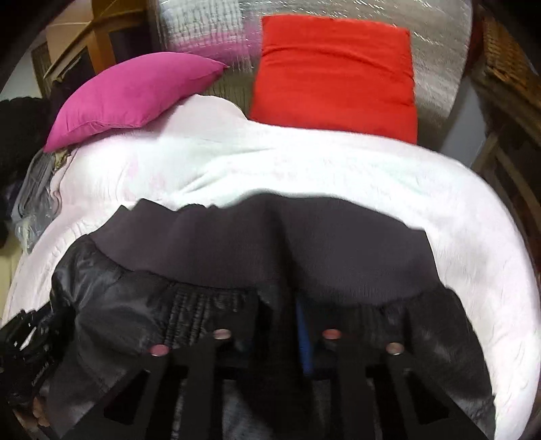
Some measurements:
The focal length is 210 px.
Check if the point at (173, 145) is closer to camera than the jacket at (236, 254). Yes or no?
no
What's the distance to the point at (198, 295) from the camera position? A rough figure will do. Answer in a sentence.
It's roughly 5 inches from the lens.
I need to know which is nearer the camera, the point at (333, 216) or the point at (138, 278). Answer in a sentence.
Pretty sure it's the point at (138, 278).
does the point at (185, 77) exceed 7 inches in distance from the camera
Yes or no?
yes
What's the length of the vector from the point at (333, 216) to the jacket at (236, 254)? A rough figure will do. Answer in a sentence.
That's roughly 3 inches.
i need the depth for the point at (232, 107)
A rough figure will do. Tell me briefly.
About 14 inches.
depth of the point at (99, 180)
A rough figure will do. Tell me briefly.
Approximately 11 inches.
